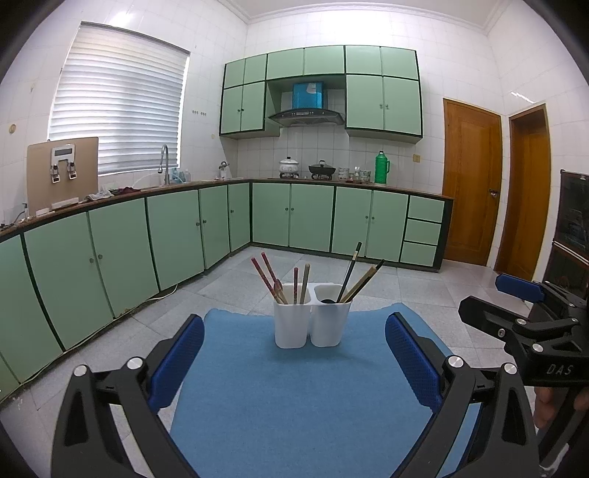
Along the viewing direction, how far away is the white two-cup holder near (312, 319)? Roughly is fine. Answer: 17 in
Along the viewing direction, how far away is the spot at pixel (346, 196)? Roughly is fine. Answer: 83 in
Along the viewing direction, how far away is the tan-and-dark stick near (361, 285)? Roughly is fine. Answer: 15 in
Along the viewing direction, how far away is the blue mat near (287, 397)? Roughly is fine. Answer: 13 in
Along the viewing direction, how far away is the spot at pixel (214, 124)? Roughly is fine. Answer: 91 in
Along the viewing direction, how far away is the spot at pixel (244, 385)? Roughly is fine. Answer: 13 in
